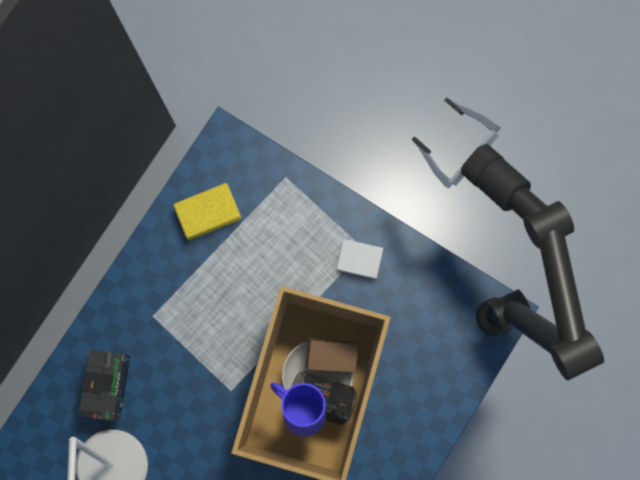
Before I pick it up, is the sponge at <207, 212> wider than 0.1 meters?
no

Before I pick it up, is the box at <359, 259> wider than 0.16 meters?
no

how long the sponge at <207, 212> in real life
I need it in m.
0.11

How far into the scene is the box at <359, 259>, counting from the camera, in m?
2.04

